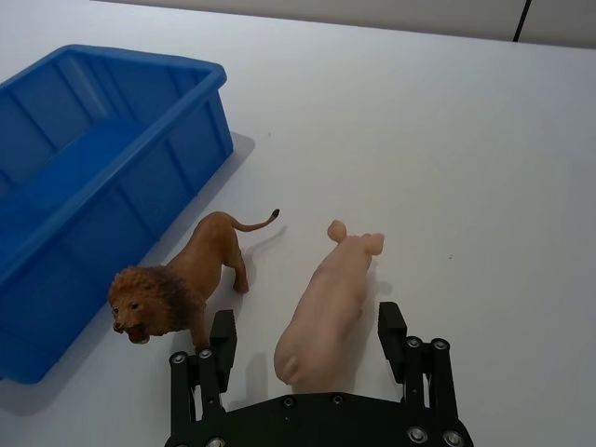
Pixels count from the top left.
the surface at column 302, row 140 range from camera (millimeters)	319
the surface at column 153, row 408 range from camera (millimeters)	192
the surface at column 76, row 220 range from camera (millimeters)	192
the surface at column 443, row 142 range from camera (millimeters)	295
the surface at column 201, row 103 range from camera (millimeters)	253
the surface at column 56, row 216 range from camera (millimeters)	188
